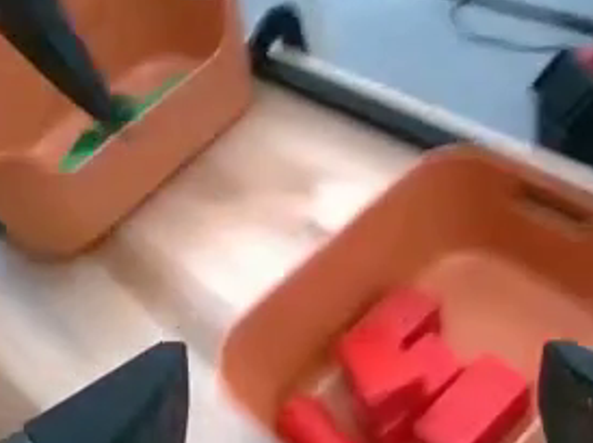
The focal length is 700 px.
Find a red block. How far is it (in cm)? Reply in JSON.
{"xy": [479, 409], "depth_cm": 35.6}
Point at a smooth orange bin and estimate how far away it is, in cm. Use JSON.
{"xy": [535, 260], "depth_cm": 42.5}
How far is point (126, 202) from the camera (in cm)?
53.6
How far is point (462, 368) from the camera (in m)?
0.372
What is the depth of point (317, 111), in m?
0.594
